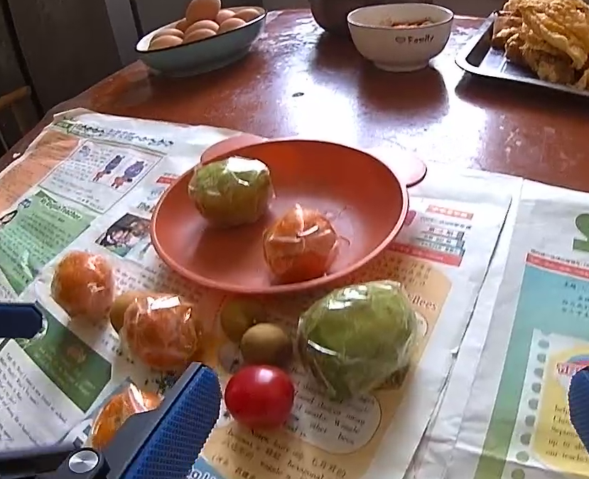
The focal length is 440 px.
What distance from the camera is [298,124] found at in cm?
37.8

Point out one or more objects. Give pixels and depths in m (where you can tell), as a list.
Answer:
- egg bowl (201, 49): 0.492 m
- white bowl (398, 38): 0.387 m
- wrapped green fruit (357, 337): 0.166 m
- red tomato (258, 393): 0.170 m
- orange plate (371, 234)

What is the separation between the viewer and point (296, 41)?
1.879ft

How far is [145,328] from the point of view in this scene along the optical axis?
191 mm

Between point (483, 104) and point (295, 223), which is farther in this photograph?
point (483, 104)

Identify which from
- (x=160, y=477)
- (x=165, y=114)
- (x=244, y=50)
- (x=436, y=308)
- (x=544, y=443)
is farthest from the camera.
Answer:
(x=244, y=50)

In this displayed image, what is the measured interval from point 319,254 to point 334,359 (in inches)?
2.41

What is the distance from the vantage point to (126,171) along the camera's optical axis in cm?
37.1

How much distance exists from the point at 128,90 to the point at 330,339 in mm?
518

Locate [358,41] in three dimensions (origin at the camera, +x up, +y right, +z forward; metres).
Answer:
(0.208, 0.059, 0.423)

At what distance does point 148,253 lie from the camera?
284 mm

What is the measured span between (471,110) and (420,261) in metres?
0.195

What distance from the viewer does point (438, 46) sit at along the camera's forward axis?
401 mm

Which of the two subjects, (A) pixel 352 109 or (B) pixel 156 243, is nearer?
(B) pixel 156 243

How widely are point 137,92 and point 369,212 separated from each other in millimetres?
421

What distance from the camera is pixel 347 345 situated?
0.540ft

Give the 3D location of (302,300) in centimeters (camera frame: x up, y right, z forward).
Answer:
(-3.2, 0.4, 23.2)

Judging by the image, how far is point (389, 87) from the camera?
1.350 feet
